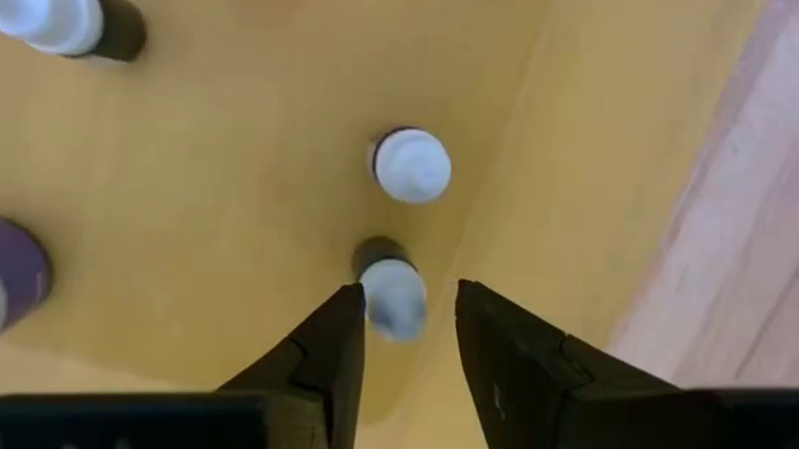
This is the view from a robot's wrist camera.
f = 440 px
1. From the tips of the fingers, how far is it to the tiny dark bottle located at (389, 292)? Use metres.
0.005 metres
